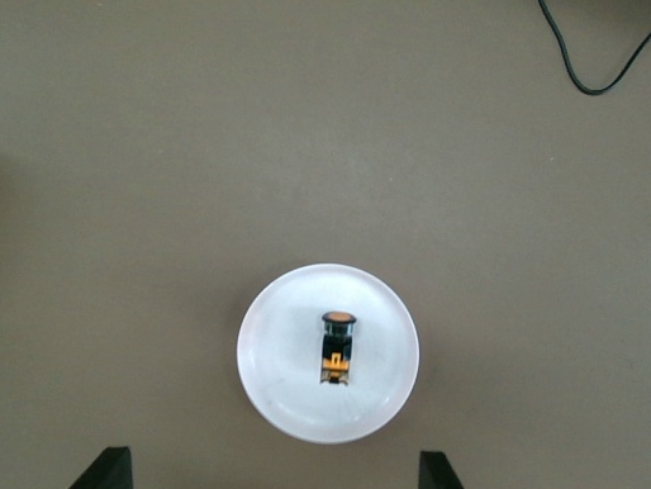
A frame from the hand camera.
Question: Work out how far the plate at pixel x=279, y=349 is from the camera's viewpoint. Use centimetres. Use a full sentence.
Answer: The plate at pixel x=279, y=349 is at a depth of 51.3 centimeters.

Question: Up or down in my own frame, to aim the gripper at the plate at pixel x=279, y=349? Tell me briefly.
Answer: Move the gripper down.

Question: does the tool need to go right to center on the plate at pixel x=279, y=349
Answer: no

